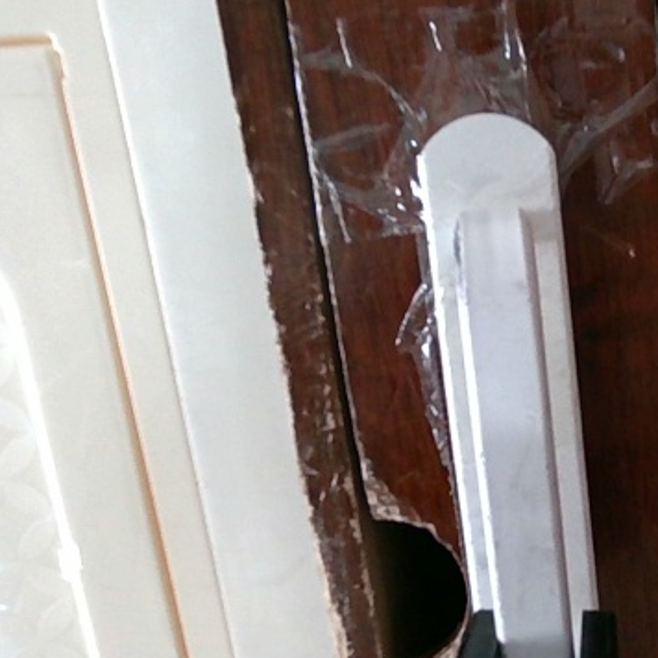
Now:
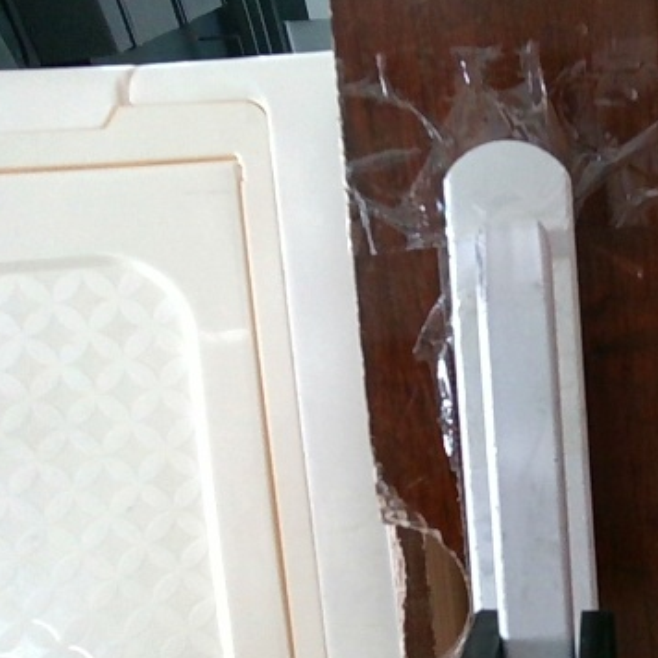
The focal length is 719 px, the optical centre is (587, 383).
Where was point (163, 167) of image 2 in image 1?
out of view
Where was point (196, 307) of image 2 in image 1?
[13, 275]
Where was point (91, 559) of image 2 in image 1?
out of view
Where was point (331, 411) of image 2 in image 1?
[227, 424]
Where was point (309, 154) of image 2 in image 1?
[165, 33]
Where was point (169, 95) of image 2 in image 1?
out of view
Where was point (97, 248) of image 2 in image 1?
out of view
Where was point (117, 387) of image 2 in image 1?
out of view
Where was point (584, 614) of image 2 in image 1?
on the gripper
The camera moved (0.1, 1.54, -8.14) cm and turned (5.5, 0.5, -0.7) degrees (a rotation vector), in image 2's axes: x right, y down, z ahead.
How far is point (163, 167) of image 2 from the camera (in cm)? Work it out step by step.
Same point in image 1: out of view, so can't triangulate
Estimated depth: about 24.4 cm
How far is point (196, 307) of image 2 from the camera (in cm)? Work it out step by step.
Same point in image 1: (13, 275)
Lens distortion: small
Without the rotation = (13, 275) rotated by (-5.5, -0.5, 0.7) degrees = (10, 337)
Parallax in x = 10 - 196 = -186 px
Pixels from centre = 10 - 587 = -577 px
Depth = (focal length * move right - pixels from centre * move ahead) / parallax = (719 * 0.1 - (-577) * (-8.14)) / (-186) = (71.9 - 4696.78) / (-186) = -4624.88 / (-186) = 24.9 cm
